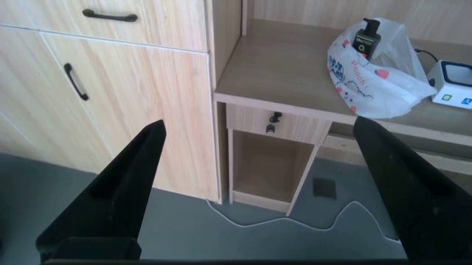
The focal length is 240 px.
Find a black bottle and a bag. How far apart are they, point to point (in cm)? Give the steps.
Black bottle: pixel (367, 37), depth ≈ 62.6 cm
Bag: pixel (382, 85), depth ≈ 52.3 cm
Offset across the image ≈ 15.0 cm
Depth offset = 62.6 − 52.3 = 10.3 cm
Distance = √(offset across the image² + depth offset²) = √(15.0² + 10.3²) = 18.2 cm
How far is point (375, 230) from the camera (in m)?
1.05
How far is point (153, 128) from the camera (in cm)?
12.0
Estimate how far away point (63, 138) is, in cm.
94.7
